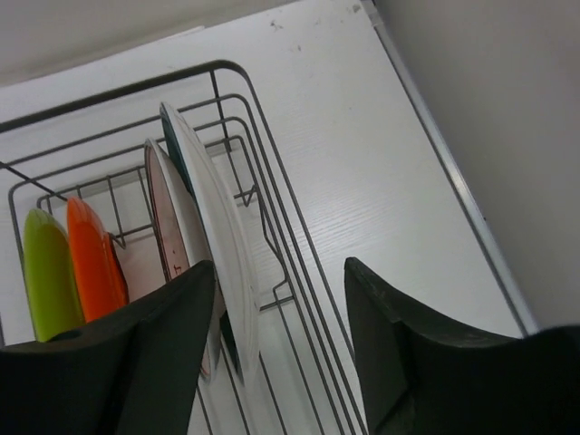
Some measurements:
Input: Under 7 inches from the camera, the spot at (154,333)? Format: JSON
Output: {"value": true}
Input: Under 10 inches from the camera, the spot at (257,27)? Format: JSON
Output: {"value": false}
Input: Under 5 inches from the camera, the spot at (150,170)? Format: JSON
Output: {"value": false}
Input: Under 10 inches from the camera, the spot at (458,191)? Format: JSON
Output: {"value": false}
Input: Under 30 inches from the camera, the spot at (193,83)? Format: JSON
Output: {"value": true}
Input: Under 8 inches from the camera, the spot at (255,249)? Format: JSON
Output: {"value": false}
